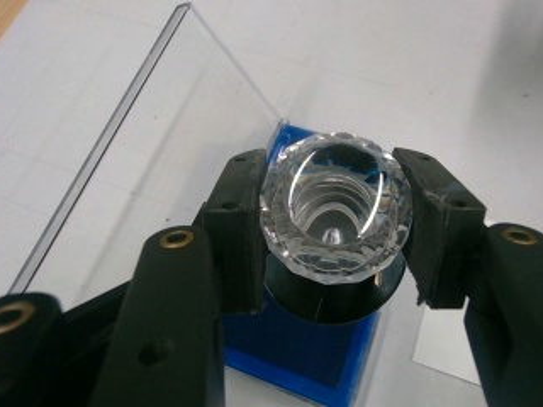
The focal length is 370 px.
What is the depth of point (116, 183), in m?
0.228
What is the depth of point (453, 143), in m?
0.223
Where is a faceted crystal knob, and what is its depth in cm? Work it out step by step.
Location: (336, 212)
Endpoints: (330, 135), (341, 282)
Size in pixels = √((341 − 330)² + (282 − 135)²) = 147 px
Real size ≈ 4.0 cm
Depth = focal length × real size ÷ size in pixels = 370 × 4.0 ÷ 147 = 10.1 cm
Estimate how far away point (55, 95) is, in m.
0.252
